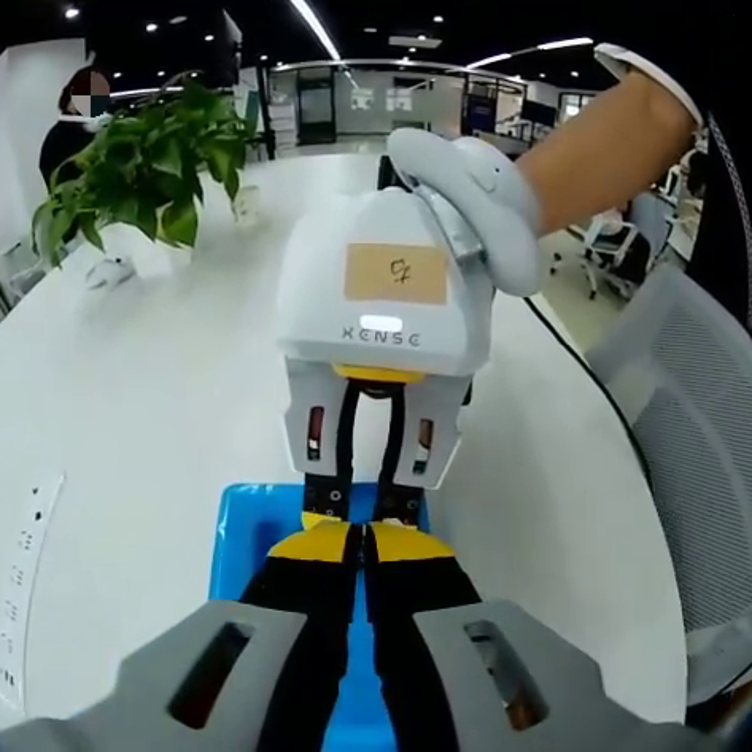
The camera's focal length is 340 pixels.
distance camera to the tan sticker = 8.2 cm
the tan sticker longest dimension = 2.6 cm
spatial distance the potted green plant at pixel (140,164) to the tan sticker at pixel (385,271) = 44.1 cm
